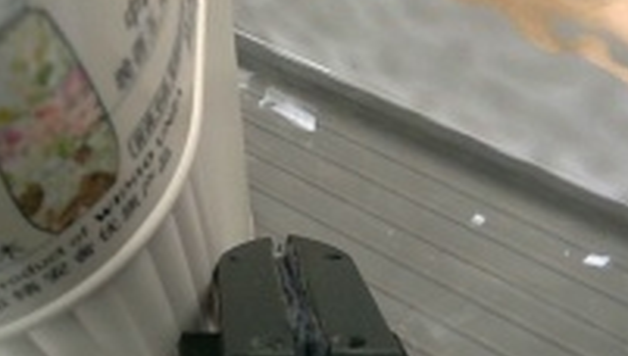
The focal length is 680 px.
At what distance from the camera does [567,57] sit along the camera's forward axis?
0.182 meters

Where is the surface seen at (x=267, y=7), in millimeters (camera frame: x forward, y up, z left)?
(225, 54, 16)

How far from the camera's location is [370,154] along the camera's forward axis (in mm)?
214

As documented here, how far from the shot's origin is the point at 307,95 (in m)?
0.226

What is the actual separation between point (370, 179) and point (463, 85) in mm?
37

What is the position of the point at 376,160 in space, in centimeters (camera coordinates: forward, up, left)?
(21.3, 0.5, -1.8)

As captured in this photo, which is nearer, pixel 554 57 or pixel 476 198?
pixel 554 57

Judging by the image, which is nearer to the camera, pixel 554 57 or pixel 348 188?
pixel 554 57

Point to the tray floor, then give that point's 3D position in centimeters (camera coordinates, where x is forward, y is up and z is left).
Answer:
(498, 304), at (18.8, -3.4, -4.9)

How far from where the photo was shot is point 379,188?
0.207 metres

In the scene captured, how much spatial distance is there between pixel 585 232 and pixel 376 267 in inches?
2.33

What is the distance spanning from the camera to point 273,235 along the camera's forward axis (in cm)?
19.7

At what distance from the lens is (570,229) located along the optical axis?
201 millimetres

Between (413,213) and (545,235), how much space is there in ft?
0.119

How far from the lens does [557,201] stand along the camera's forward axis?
0.675ft

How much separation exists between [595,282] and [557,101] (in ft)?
0.163

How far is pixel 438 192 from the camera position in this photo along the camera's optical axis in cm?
20.7
